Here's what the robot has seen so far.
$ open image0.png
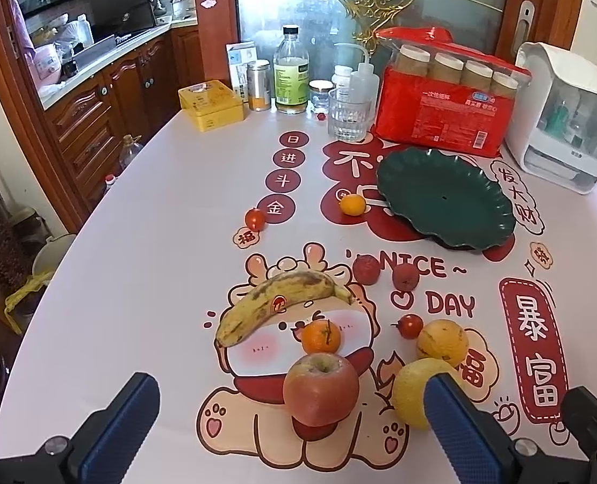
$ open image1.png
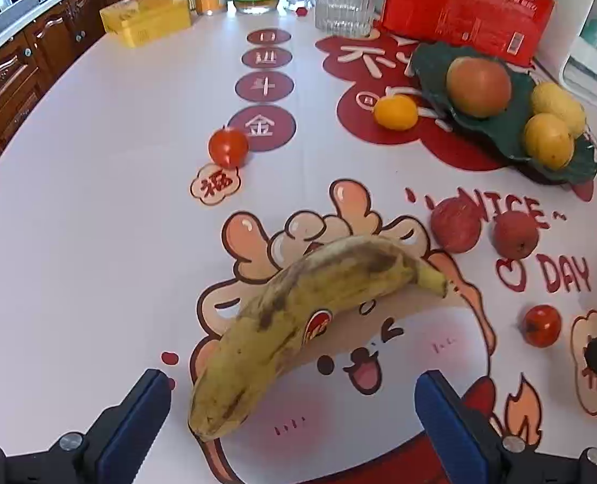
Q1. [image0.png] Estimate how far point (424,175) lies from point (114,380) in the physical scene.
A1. 54.4 centimetres

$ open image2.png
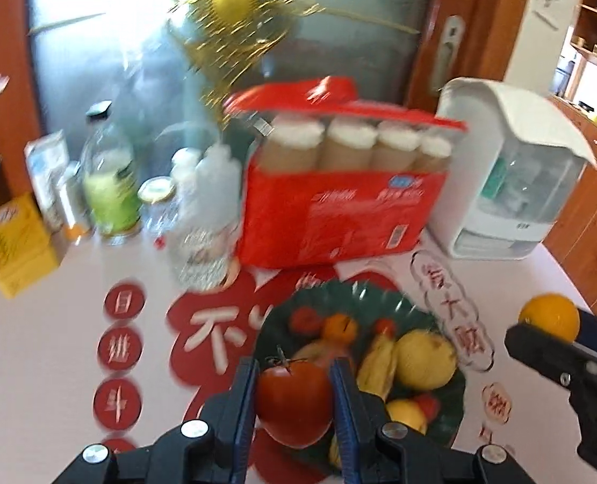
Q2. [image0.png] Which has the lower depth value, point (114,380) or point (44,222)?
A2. point (114,380)

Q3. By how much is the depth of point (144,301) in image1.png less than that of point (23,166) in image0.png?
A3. 76.3 centimetres

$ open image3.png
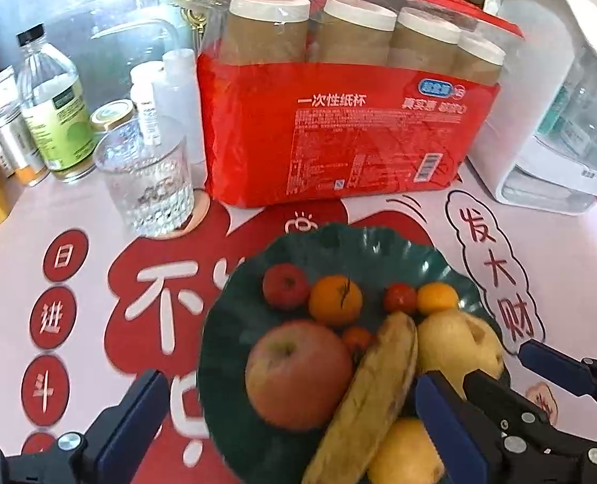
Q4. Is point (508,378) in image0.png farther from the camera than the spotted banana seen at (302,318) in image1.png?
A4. yes

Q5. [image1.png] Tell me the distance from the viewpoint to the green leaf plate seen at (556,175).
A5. 22.1 centimetres

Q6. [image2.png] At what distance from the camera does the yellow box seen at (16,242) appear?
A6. 34.4 centimetres

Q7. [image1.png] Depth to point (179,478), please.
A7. 12.4 centimetres

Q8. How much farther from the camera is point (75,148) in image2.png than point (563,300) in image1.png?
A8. 24.5 centimetres

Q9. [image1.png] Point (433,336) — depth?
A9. 16.9 centimetres

